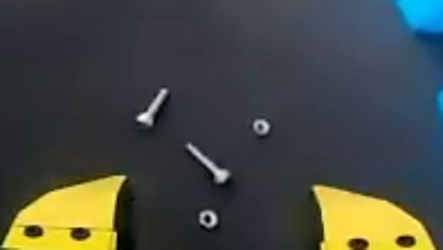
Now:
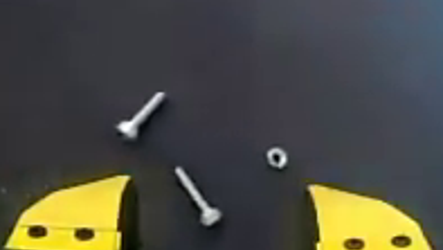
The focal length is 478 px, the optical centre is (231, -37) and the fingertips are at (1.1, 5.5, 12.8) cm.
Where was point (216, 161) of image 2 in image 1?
[215, 136]
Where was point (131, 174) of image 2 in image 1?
[127, 173]
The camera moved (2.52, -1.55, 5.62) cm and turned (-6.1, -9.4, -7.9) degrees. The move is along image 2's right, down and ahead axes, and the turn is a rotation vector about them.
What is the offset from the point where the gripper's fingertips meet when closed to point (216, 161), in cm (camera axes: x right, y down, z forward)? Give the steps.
Same point in image 1: (215, 136)
Lens distortion: noticeable, but triangulation still works here
Corrected for the turn = (215, 136) rotated by (6.1, 9.4, 7.9) degrees = (273, 83)
Disparity in y = 83 − 161 = -78 px
Pixels from centre = 83 − (-37) = 120 px
Depth = (focal length × move down − pixels from centre × move ahead) ÷ disparity = (478 × (-1.55) − 120 × 5.62) ÷ (-78) = (-740.9 − 674.4) ÷ (-78) = -1415.3 ÷ (-78) = 18.1 cm
Right of the camera ≈ -0.6 cm
Down from the camera ≈ 8.0 cm
Offset = (right, down, depth) − fingertips = (-0.6, 8.0, 18.1) − (1.1, 5.5, 12.8) = (-1.7, 2.5, 5.3) cm
Would closing now pinch that exact spot? no
